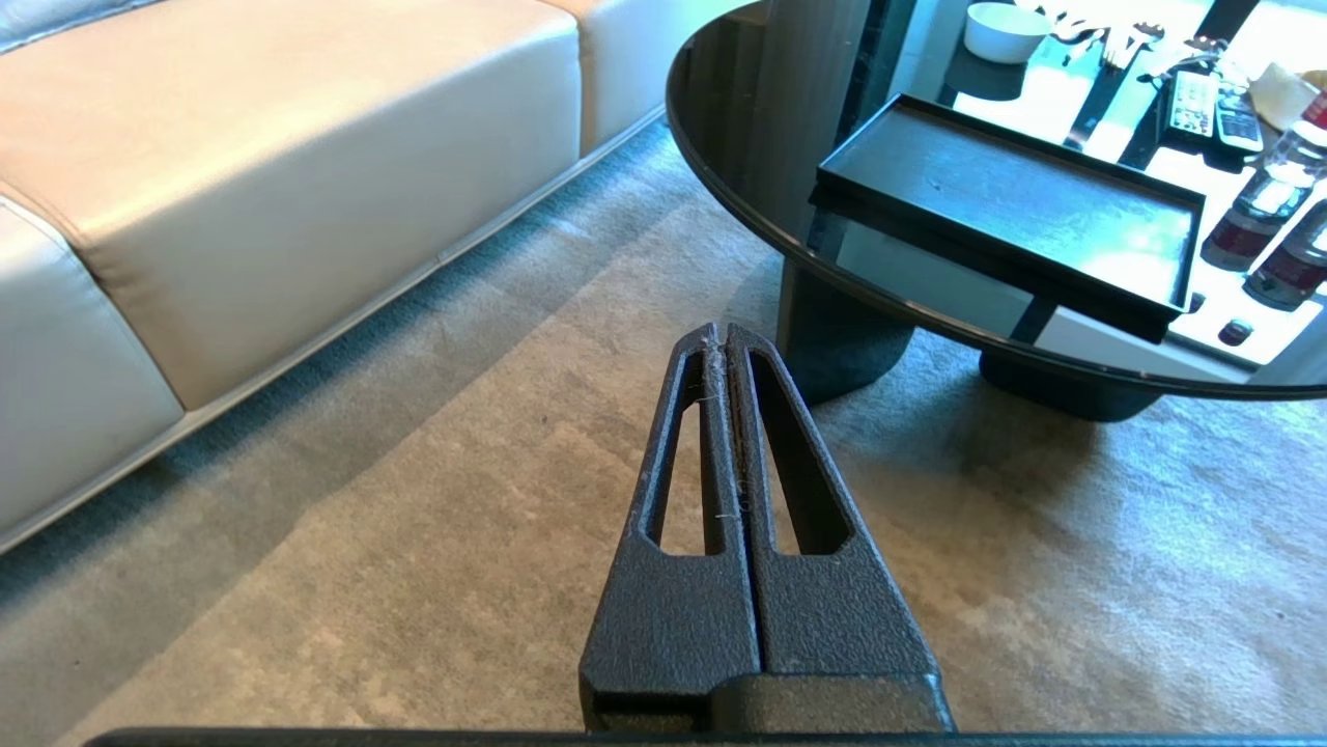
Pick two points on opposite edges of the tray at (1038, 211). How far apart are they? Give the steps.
Physical size ≈ 36.4 cm
Opposite edges: (850, 137), (1189, 272)
Size in the image = √((1189 - 850)² + (272 - 137)²) = 365 px
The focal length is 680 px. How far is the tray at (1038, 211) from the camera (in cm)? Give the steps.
Distance from the camera = focal length × physical size / size in the image = 680 × 36.4 / 365 = 67.8 cm
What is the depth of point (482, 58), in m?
0.95
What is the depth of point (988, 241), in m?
0.65
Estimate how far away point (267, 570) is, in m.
0.86
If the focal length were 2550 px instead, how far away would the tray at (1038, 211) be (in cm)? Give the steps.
Distance from the camera = focal length × physical size / size in the image = 2550 × 36.4 / 365 = 254.3 cm
